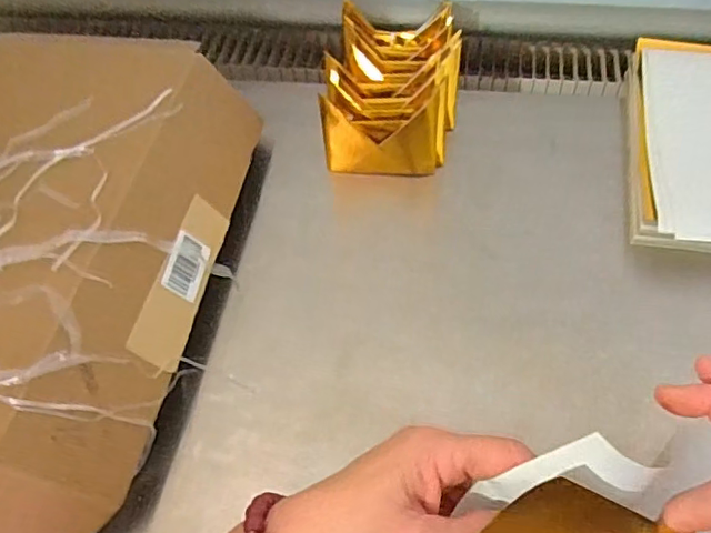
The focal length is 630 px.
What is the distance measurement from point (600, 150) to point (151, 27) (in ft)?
1.705

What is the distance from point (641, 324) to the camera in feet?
1.495

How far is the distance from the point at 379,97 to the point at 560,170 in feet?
0.566

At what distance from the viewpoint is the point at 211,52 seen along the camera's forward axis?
27.74 inches

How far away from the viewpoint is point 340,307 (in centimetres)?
48.8

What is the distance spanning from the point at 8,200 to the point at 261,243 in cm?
18.8

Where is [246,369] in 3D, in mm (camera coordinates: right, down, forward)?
(-80, 76, 464)

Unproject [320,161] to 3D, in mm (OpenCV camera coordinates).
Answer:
(-32, -95, 588)

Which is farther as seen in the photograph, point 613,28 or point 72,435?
point 613,28

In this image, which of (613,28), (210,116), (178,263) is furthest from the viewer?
(613,28)

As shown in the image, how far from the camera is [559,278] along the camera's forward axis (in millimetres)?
487

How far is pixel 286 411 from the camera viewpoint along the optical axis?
44.3 cm

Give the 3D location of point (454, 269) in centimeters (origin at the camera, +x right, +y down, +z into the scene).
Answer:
(7.9, 0.3, 49.7)

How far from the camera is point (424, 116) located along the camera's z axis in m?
0.539

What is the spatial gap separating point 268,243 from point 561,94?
0.332 metres

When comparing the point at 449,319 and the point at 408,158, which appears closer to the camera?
the point at 449,319

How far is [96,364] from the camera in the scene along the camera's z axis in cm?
39.5

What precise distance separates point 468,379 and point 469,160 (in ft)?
0.705

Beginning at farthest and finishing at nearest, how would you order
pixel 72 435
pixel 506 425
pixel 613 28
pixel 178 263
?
pixel 613 28
pixel 178 263
pixel 506 425
pixel 72 435

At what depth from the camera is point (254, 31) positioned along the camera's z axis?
0.723 m

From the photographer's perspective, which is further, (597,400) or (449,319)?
(449,319)

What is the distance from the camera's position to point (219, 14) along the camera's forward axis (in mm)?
732

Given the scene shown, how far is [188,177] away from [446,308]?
221mm
